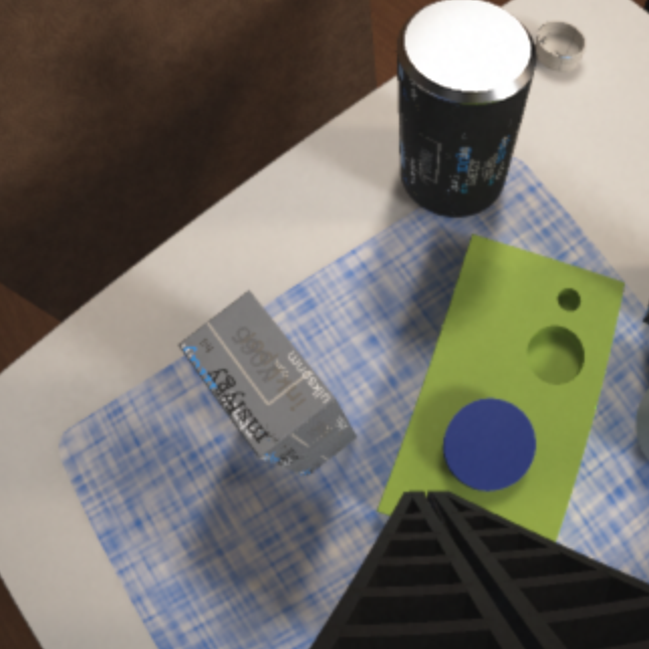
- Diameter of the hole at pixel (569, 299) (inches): 0.5
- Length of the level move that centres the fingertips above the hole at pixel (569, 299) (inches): 5.7
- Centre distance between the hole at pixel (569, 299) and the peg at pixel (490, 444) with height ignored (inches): 3.7
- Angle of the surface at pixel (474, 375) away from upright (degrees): 90
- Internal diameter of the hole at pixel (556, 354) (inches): 1.3
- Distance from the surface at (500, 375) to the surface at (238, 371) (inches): 6.2
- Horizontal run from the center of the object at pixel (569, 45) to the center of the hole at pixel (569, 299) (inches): 7.5
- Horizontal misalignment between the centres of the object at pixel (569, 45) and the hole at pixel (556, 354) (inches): 8.8
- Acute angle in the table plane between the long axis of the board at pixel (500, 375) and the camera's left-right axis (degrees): 69
